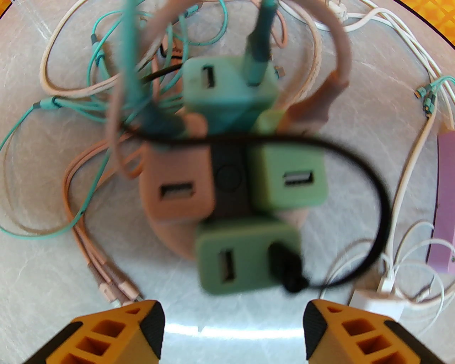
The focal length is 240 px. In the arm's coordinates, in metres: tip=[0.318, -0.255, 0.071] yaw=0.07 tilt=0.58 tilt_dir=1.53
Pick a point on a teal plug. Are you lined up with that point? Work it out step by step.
Teal plug: at (231, 248)
Spot straight below the gripper: (207, 268)
Error right in the image ≈ 0.005 m
Error up in the image ≈ 0.025 m
Image right, in the arm's axes = (cos(yaw), sin(yaw)) = (cos(0.07), sin(0.07)) = (0.998, 0.070)
Image up, in the arm's axes = (-sin(yaw), cos(yaw)) = (-0.070, 0.998)
Move = error right × image right + error up × image up = 0.005 × (0.998, 0.070) + 0.025 × (-0.070, 0.998) = (0.003, 0.025) m
Goal = tip + move = (0.318, -0.255) + (0.003, 0.025) = (0.321, -0.230) m
Distance to move = √(0.003² + 0.025²) = 0.025 m
Lined up (within 0.02 m)? 0.025 ≥ 0.02, so no
